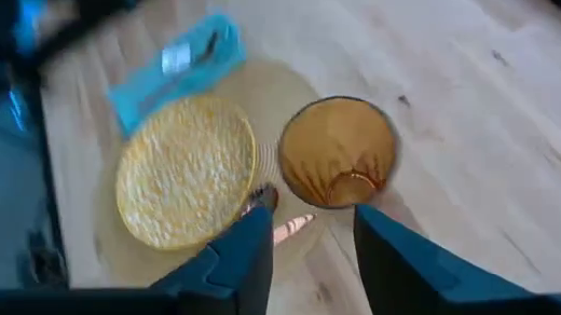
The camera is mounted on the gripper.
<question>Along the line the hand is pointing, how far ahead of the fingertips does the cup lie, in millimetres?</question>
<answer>Around 217mm</answer>
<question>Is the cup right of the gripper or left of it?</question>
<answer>Right</answer>
